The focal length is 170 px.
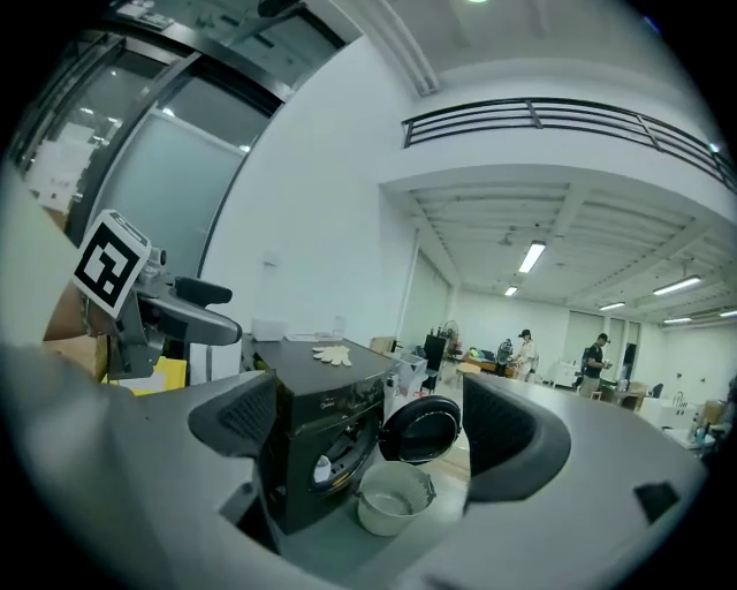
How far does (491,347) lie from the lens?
4.73m

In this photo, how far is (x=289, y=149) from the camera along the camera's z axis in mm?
914

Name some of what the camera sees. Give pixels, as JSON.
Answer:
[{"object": "pale scrap", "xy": [326, 467]}]

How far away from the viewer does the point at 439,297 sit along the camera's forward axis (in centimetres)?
459.1

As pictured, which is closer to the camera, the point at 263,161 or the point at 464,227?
the point at 263,161

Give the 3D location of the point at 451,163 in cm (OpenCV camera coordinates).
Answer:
(72.8, -113.0, 122.5)

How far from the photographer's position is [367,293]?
72.61 inches

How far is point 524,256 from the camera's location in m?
2.55

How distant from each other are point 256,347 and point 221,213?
2.463ft

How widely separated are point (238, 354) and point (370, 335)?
4.522 feet

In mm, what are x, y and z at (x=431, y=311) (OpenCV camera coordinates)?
(1548, 491, 4139)

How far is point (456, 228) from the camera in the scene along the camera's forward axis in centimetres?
259.4

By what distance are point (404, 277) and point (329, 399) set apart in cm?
223.2

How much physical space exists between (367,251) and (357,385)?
55.81 inches

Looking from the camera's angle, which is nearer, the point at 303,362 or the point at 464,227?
the point at 303,362

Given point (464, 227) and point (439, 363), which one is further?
point (439, 363)

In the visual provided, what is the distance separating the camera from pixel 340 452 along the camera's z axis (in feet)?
2.18

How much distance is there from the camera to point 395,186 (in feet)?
5.52
